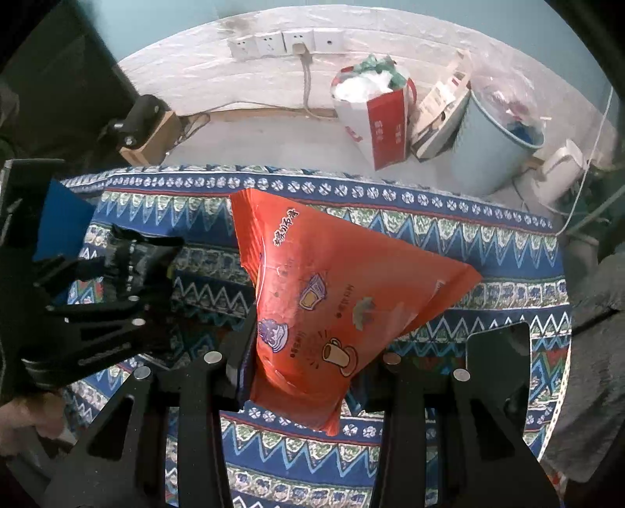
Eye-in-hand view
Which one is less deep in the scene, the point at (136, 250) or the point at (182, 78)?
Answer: The point at (136, 250).
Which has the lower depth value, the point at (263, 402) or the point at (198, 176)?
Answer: The point at (263, 402).
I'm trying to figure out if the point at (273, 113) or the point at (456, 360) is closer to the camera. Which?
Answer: The point at (456, 360).
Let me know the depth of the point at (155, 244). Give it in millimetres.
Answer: Around 151 mm.
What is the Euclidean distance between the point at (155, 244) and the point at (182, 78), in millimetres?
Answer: Around 843 mm.
